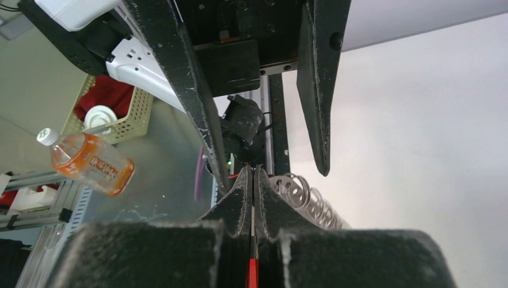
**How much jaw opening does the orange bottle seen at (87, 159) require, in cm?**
9.4

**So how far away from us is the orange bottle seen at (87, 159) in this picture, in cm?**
51.1

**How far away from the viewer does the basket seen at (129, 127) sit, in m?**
0.654

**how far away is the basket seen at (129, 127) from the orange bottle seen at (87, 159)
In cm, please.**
16.1

